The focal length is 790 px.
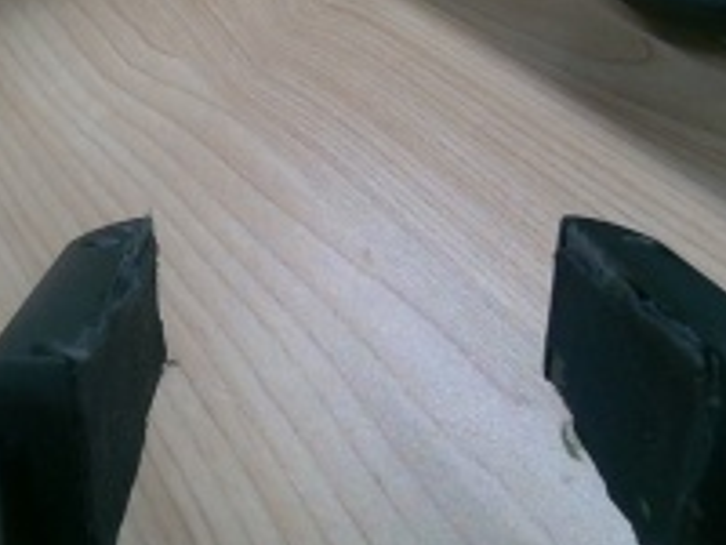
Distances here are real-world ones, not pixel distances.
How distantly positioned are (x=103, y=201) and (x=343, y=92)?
7.6 cm

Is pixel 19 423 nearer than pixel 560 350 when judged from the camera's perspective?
Yes

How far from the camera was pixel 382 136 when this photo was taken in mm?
216

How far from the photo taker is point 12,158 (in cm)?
23.6

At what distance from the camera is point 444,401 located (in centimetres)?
17.3

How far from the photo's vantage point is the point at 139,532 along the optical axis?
168mm

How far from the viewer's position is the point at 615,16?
0.226 meters

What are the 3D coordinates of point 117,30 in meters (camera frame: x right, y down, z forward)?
(-0.084, -0.083, 0.261)

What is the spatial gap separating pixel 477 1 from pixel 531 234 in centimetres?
8.6

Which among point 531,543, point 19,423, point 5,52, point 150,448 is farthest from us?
point 5,52

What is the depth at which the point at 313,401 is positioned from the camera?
7.00 inches

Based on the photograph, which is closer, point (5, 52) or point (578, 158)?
point (578, 158)

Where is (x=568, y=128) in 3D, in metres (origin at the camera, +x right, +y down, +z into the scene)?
(0.052, -0.037, 0.208)

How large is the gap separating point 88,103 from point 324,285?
0.357 feet

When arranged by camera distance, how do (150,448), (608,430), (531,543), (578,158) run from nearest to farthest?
(608,430) → (531,543) → (150,448) → (578,158)

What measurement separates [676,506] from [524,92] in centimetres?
15.6

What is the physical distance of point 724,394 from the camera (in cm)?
7.2

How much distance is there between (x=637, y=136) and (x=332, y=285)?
0.279 feet

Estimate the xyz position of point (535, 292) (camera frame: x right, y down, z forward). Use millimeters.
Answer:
(39, 4, 184)

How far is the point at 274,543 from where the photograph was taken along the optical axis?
163 mm

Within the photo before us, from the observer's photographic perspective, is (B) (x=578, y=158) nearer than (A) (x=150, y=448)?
No

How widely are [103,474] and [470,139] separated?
155mm

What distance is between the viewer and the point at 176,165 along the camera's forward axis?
8.78 inches
